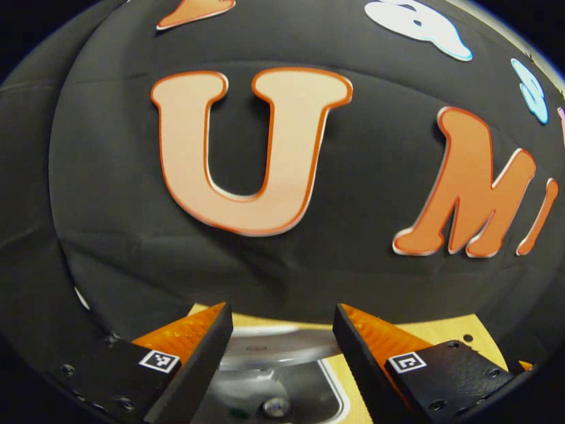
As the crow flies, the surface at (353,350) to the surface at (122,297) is 0.672 meters.
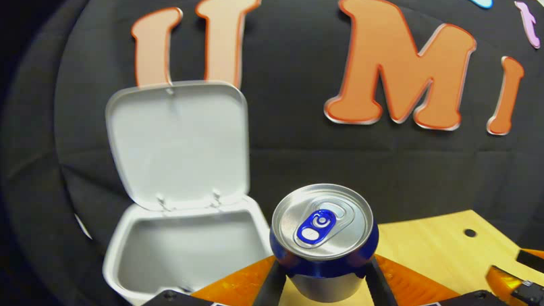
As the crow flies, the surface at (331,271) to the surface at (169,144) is 0.292 meters.
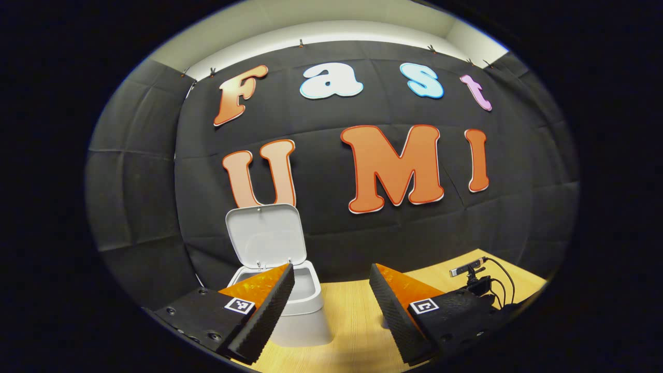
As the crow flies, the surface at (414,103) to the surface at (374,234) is 0.615 meters.
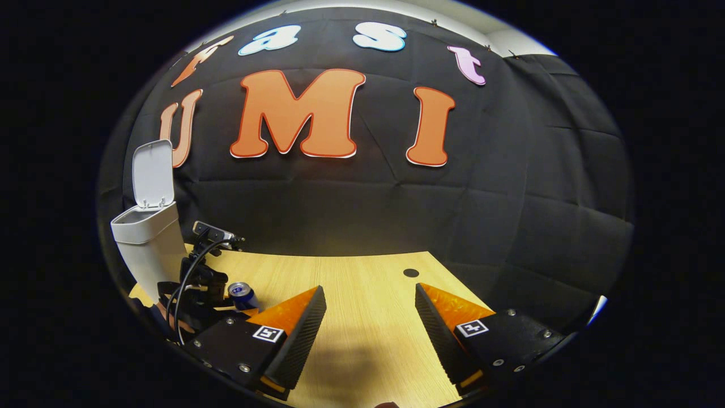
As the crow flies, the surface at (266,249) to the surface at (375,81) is 0.737 meters.
